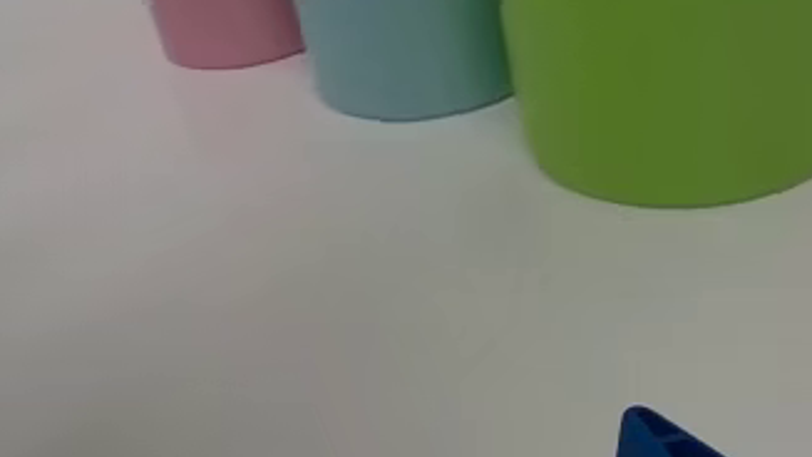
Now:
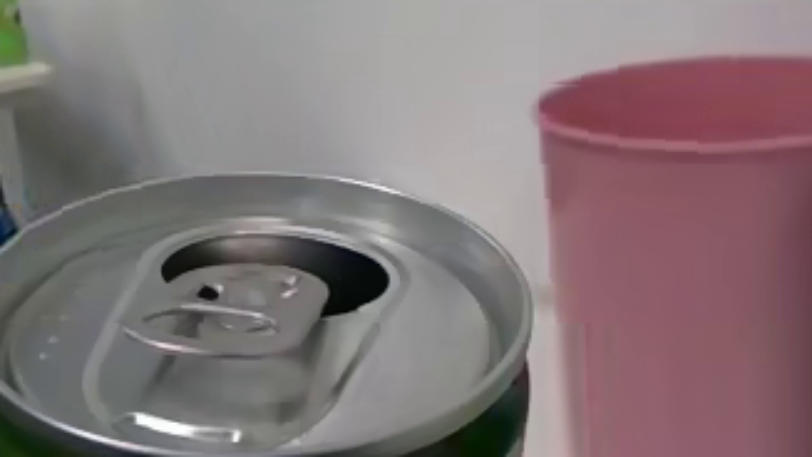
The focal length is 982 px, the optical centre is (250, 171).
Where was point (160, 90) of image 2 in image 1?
out of view
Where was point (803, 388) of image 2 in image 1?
out of view
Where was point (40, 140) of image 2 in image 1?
out of view
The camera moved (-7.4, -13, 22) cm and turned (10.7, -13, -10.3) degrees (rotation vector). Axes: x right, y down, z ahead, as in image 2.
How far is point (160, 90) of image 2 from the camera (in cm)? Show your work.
Match in image 1: out of view, so can't triangulate
Depth: about 156.0 cm
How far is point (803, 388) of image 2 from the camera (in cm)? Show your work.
Match in image 1: out of view, so can't triangulate
Depth: about 39.1 cm
